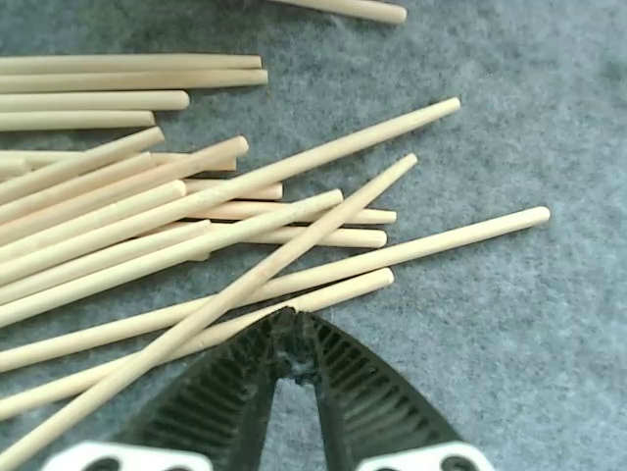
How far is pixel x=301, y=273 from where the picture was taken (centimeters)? 13.8 cm
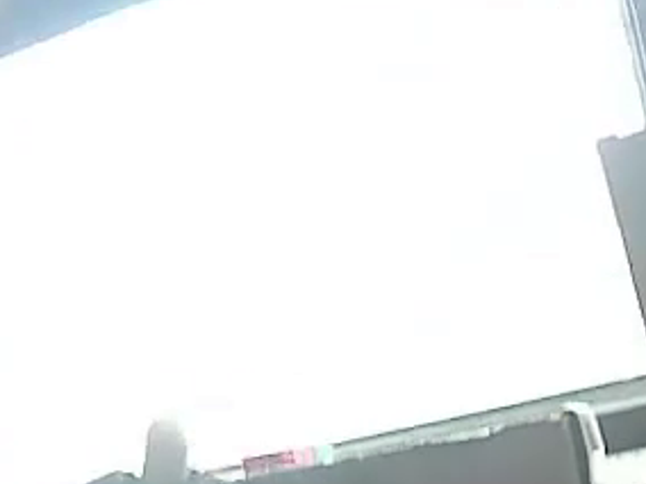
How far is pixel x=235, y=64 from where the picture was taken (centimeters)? 82.6 cm
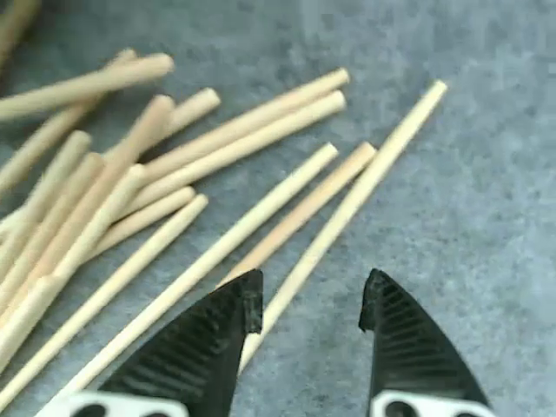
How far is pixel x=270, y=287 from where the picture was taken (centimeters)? 13.9 cm
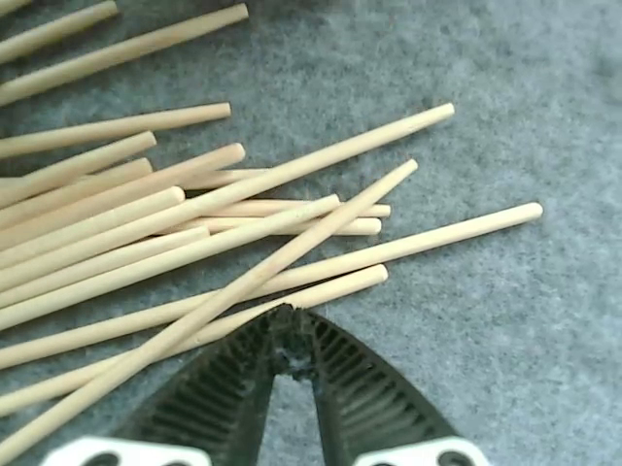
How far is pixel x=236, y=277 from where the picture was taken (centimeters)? 13.9 cm
